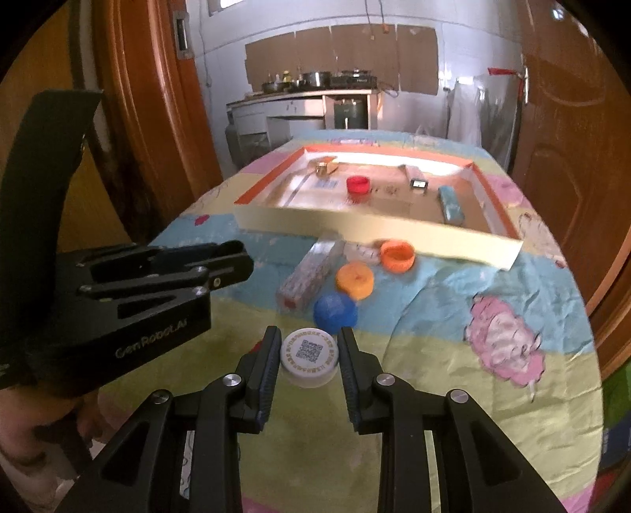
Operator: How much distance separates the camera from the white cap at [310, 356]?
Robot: 4.3 inches
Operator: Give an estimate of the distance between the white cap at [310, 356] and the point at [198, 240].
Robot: 8.5 inches
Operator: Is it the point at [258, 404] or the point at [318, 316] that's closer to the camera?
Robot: the point at [258, 404]
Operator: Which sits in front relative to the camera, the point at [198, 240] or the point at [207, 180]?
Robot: the point at [198, 240]
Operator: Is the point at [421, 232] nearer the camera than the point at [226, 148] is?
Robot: yes
